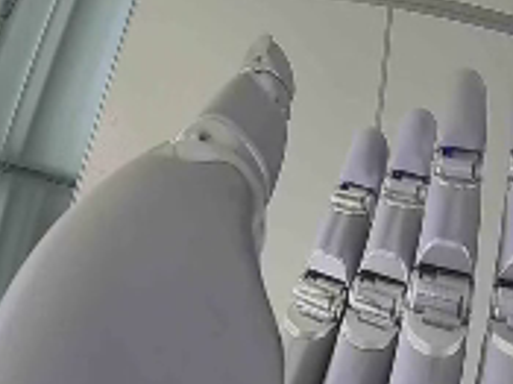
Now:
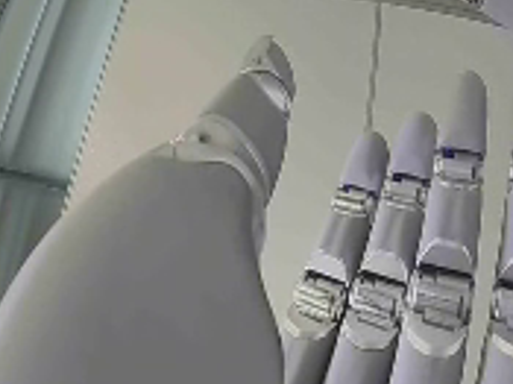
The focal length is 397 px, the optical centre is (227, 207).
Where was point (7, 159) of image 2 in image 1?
[16, 155]
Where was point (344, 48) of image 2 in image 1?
[354, 52]
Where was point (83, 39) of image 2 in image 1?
[93, 37]
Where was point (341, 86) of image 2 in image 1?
[350, 91]
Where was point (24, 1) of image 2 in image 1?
out of view
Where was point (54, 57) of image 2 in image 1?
[63, 54]
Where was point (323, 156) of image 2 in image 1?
[332, 161]
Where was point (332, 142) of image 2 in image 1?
[341, 146]
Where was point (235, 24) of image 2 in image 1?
[245, 27]
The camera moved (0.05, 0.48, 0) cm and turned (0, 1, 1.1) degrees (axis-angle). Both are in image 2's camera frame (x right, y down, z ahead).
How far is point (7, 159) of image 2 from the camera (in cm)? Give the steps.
Same point in image 1: (16, 155)
Lens distortion: too large to triangulate
Depth ~ 193.3 cm
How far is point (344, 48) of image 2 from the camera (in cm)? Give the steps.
Same point in image 1: (354, 52)
Lens distortion: too large to triangulate
Depth ~ 102.1 cm
